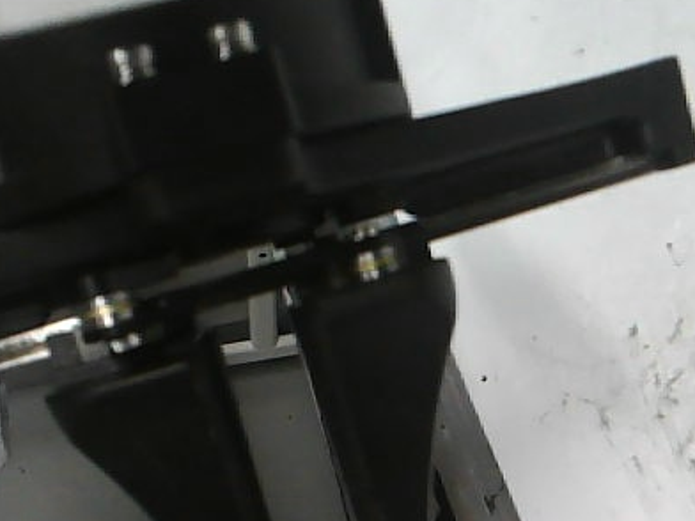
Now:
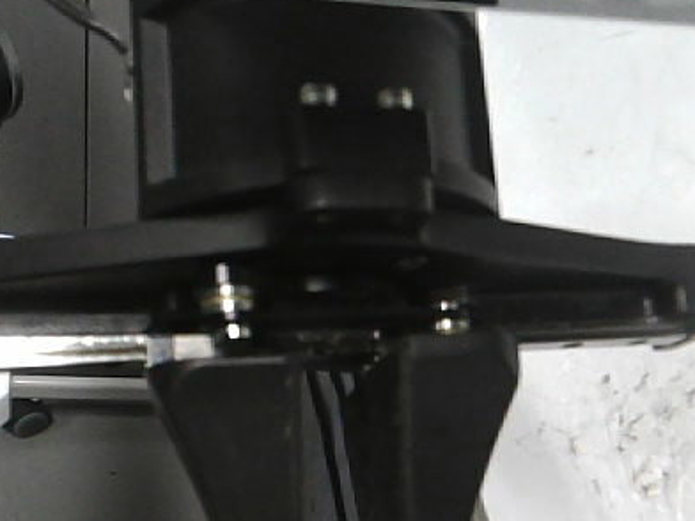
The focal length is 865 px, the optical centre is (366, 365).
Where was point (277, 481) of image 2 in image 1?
moved
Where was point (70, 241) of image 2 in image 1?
moved
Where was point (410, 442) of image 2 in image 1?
moved
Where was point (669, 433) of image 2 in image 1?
out of view
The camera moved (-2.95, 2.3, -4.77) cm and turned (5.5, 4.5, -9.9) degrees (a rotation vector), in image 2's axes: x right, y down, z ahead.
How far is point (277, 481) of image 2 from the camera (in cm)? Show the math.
Same point in image 1: it moved, so can't triangulate
Depth ≈ 15.1 cm
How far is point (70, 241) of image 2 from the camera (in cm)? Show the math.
Same point in image 1: it moved, so can't triangulate
Depth ≈ 13.9 cm
